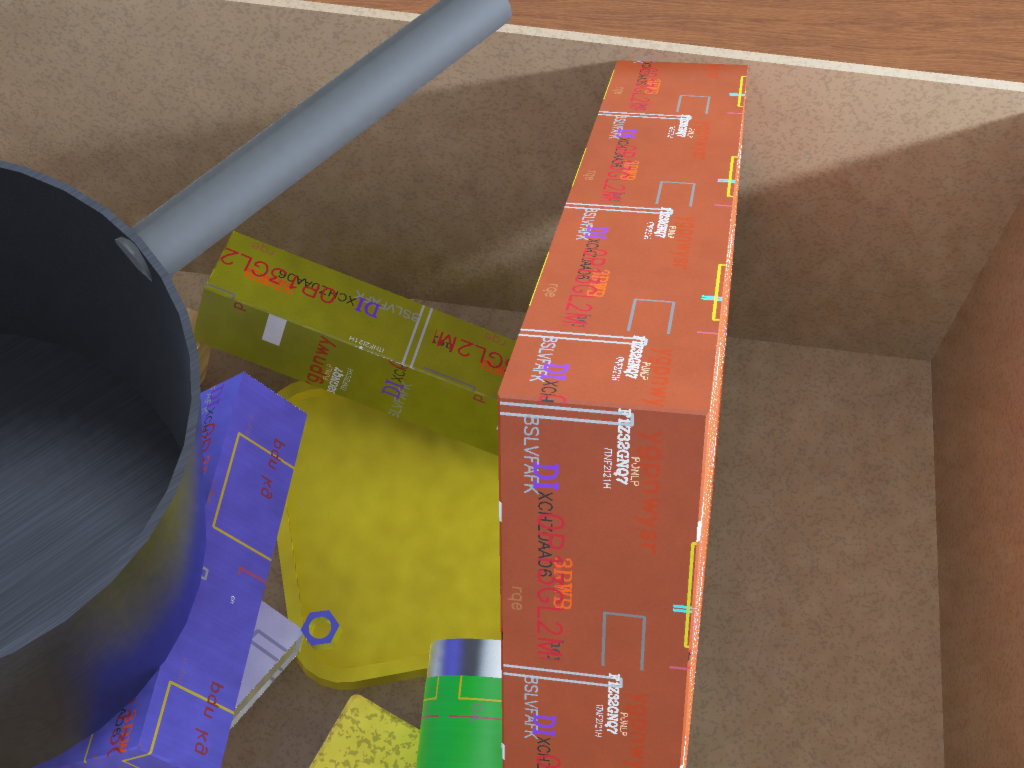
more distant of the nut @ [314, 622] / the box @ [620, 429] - The nut.
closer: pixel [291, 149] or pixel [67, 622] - Pixel [67, 622].
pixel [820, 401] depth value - 78 cm.
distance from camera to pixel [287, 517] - 73 cm.
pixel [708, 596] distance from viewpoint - 72 cm.
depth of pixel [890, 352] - 80 cm.
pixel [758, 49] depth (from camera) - 175 cm.
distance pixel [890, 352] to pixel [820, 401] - 5 cm.
